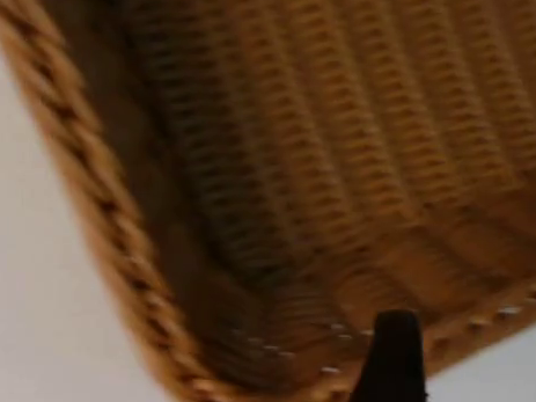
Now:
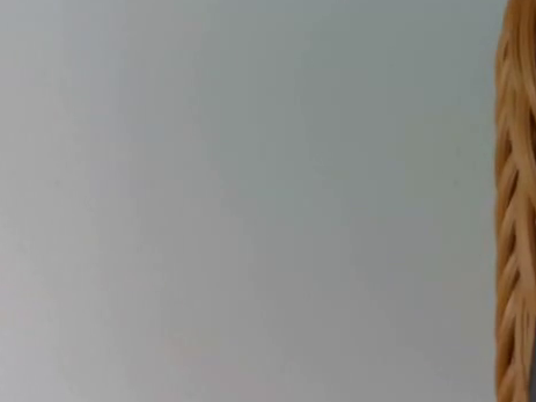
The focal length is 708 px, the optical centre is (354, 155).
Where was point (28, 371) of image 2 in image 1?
out of view
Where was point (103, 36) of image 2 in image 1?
out of view
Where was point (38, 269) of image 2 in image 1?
out of view
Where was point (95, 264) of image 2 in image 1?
out of view
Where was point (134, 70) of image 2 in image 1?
out of view
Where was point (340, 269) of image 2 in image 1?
out of view
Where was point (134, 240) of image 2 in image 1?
out of view
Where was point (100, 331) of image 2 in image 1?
out of view
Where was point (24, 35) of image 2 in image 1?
out of view
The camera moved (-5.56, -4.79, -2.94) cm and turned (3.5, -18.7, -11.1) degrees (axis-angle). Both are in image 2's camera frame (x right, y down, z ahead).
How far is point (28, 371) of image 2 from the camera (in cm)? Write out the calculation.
Same point in image 1: out of view, so can't triangulate
Depth: about 27.9 cm
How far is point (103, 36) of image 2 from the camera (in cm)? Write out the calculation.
Same point in image 1: out of view, so can't triangulate
Depth: about 29.1 cm
